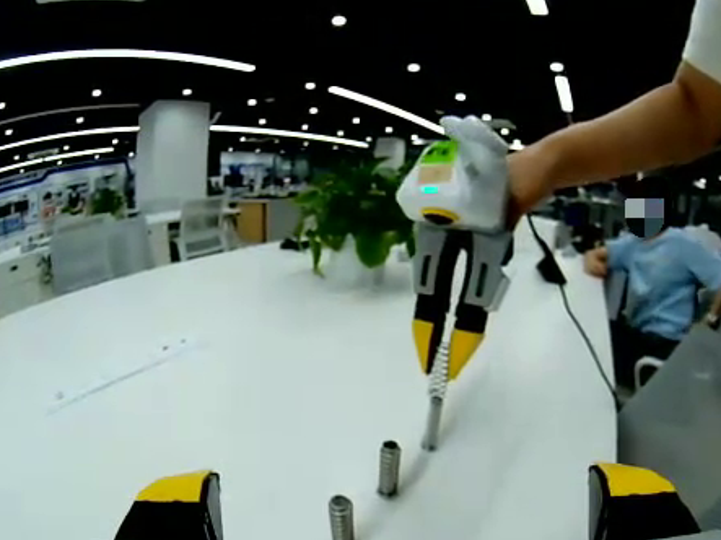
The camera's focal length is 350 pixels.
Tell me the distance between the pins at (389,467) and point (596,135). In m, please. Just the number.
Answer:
0.337
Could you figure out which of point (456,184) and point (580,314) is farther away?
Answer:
point (580,314)
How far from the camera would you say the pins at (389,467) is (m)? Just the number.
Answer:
0.228
